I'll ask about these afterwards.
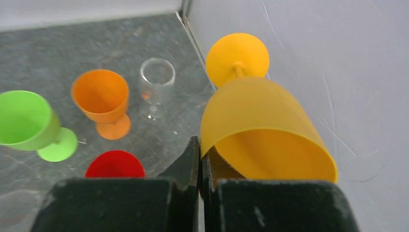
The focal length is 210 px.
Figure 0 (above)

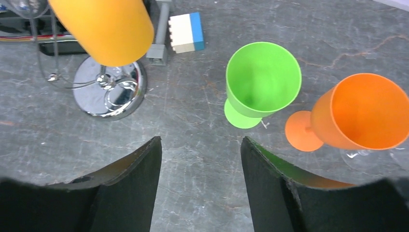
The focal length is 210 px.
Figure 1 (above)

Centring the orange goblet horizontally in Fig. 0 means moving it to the right.
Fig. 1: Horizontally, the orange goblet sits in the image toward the right.
